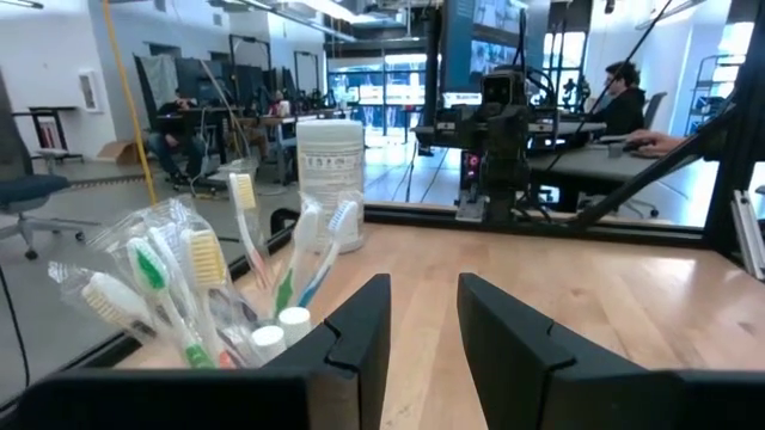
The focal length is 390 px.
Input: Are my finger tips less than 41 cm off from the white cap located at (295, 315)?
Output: yes
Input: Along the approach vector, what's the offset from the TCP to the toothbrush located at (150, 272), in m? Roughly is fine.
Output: roughly 0.07 m
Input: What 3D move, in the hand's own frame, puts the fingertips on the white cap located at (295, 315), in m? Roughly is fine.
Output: left 0.08 m; down 0.11 m; forward 0.14 m
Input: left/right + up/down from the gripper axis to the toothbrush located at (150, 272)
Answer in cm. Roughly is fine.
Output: left 12 cm; down 3 cm
